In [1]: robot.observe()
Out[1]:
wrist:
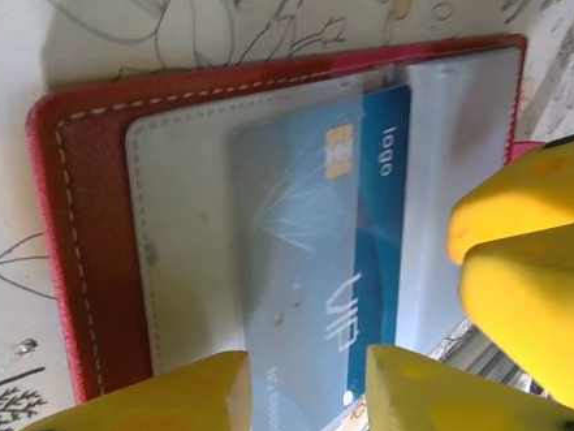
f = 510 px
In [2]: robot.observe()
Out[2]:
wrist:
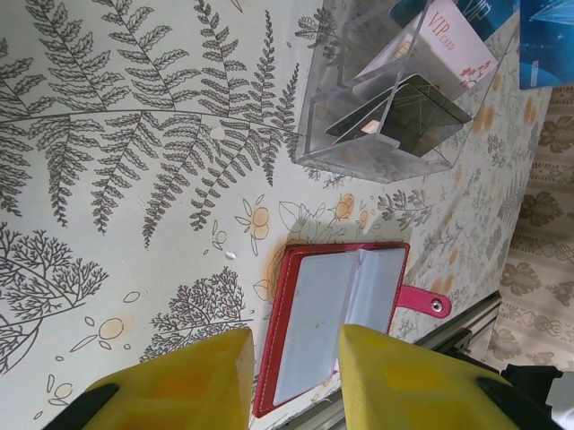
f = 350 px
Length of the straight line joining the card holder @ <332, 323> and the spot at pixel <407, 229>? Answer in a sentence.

The distance is about 12 centimeters.

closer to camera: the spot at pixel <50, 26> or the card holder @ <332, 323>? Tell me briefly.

The spot at pixel <50, 26>, it seems.

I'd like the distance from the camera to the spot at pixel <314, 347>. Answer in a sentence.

That's 23 centimeters.

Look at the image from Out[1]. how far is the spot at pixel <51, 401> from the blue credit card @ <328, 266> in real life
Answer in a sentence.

They're about 6 centimeters apart.

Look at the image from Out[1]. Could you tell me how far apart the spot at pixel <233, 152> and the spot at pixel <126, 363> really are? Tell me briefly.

About 4 centimeters.

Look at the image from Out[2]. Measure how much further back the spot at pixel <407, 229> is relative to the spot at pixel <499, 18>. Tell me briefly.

by 11 centimeters

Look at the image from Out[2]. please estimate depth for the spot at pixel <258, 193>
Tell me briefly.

Around 17 centimeters.

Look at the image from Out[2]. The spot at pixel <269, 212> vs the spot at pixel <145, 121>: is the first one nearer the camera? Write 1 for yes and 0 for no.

0

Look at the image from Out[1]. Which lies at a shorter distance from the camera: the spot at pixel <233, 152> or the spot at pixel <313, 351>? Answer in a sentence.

The spot at pixel <233, 152> sits closer.

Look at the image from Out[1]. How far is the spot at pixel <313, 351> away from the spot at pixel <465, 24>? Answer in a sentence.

It comes to 10 centimeters.

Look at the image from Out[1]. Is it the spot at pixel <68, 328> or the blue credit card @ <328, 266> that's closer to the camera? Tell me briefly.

Should be the spot at pixel <68, 328>.

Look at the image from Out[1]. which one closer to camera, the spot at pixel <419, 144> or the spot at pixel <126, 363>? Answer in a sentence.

The nearer one is the spot at pixel <126, 363>.

